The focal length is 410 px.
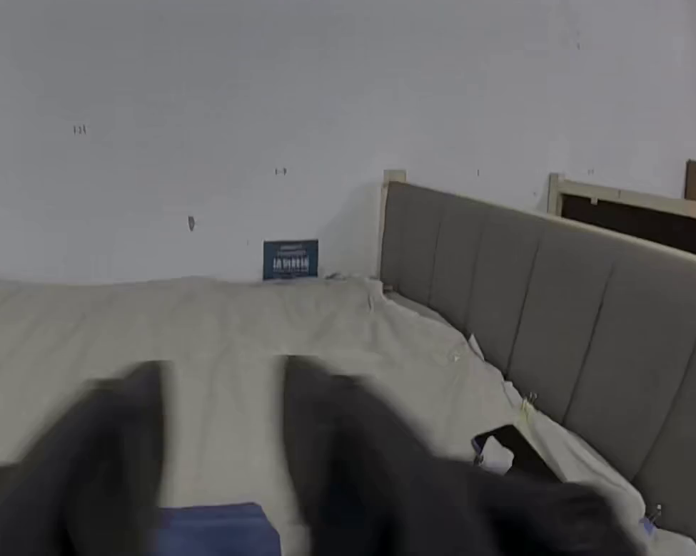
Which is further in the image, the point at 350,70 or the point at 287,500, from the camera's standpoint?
the point at 350,70

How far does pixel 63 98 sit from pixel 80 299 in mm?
592

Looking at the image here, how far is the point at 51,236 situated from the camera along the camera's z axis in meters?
0.98

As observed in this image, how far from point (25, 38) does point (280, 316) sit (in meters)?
1.10

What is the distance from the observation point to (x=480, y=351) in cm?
78.8

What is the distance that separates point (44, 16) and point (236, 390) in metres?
1.16

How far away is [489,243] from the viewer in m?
0.77

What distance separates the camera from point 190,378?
0.68 m

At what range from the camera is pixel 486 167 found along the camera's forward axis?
143.8 centimetres

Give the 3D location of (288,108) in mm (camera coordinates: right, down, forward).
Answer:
(-164, -500, 1121)

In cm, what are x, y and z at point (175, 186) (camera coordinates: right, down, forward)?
(-49.4, -26.0, 107.6)

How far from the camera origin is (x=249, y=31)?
1.00m

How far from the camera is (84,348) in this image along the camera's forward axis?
0.69 meters

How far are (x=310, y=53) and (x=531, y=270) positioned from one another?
34.89 inches

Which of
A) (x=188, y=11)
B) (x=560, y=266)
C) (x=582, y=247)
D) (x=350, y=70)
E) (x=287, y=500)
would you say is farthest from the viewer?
(x=350, y=70)

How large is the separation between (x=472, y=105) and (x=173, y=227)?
109.8 centimetres

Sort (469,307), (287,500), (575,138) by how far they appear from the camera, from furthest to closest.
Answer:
(575,138) → (469,307) → (287,500)

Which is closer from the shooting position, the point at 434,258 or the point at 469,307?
the point at 469,307

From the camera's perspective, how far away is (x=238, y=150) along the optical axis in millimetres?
1108

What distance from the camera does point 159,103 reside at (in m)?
0.98

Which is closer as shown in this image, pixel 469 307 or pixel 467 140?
pixel 469 307

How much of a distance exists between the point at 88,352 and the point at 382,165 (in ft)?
3.31

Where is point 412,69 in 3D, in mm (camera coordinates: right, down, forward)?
(244, -662, 1221)
